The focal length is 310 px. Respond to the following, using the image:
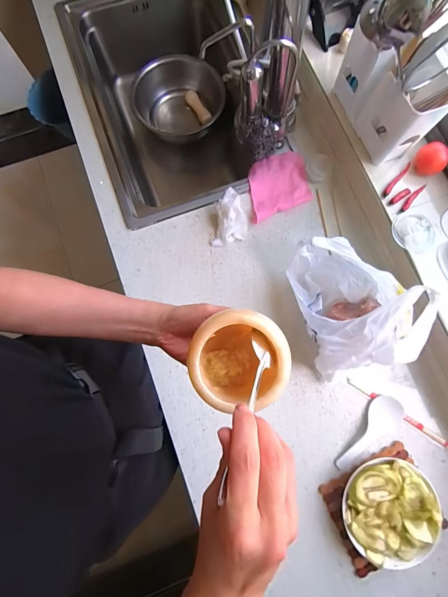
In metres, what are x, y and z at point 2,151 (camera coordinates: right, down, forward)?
(-1.178, -0.784, 1.619)

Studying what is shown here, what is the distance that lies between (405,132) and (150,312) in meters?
0.544

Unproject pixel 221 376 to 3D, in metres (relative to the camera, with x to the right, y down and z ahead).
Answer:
(-0.002, 0.086, 0.344)

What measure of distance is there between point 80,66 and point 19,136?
0.987 meters

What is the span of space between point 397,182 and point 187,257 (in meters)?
0.471

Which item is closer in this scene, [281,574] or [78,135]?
[281,574]

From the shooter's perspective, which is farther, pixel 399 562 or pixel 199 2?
pixel 199 2

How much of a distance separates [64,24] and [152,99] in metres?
0.277

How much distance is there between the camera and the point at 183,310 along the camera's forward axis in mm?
393

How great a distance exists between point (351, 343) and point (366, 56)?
20.53 inches

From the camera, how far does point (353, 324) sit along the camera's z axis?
54.7cm

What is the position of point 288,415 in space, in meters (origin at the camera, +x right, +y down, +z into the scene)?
(0.131, 0.235, 0.632)

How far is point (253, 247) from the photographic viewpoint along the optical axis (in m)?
0.695

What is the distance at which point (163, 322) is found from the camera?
39.6 centimetres

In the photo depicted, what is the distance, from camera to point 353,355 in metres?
0.515

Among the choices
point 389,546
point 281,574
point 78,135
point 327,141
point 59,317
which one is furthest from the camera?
point 78,135

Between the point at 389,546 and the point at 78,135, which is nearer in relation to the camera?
the point at 389,546

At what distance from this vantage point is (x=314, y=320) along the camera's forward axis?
575 mm

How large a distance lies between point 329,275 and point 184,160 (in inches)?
25.93

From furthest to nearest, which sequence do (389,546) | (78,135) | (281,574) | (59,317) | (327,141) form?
(78,135), (327,141), (281,574), (389,546), (59,317)

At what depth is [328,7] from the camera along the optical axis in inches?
26.05

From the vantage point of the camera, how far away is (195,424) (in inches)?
24.57

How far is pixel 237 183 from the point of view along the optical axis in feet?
2.395
